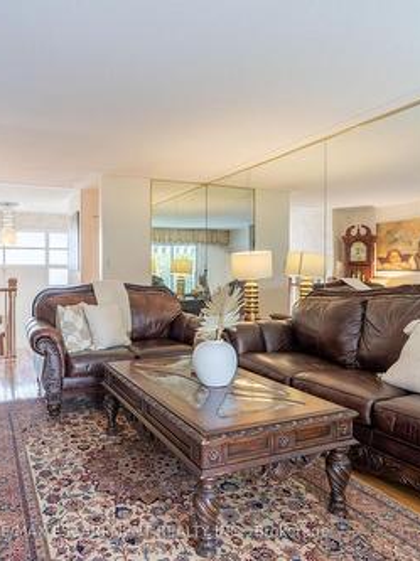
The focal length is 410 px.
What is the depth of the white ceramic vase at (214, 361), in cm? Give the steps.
Edge pixels: (214, 339), (214, 387)
True size ≈ 26.2 cm
Size in the image = 387 - 339 = 48 px
Depth = focal length * true size / size in the image = 410 * 26.2 / 48 = 223.8 cm
